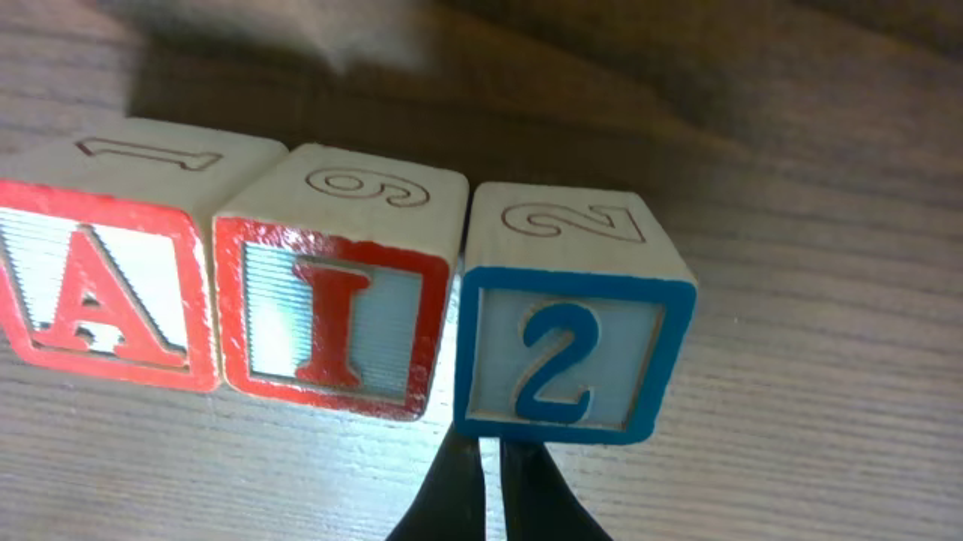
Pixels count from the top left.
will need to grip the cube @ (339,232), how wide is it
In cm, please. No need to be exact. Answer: around 3 centimeters
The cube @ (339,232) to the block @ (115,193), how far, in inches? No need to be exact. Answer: around 1 inch
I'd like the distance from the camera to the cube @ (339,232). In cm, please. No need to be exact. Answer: around 6 centimeters
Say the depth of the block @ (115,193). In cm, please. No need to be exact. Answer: around 6 centimeters
